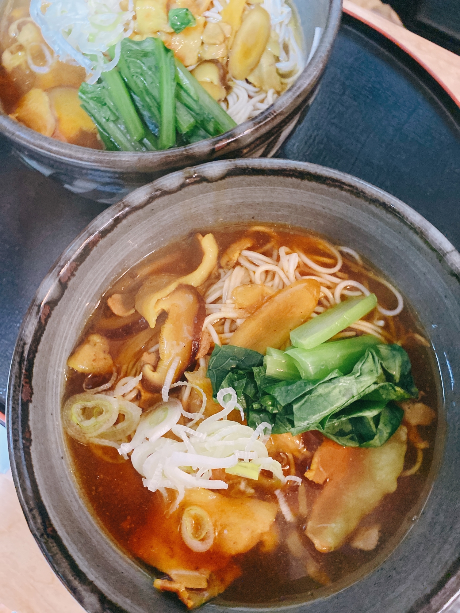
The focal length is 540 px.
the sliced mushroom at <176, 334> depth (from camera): 23.1 centimetres
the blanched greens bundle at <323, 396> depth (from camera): 21.1 centimetres
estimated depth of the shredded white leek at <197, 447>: 21.6 centimetres
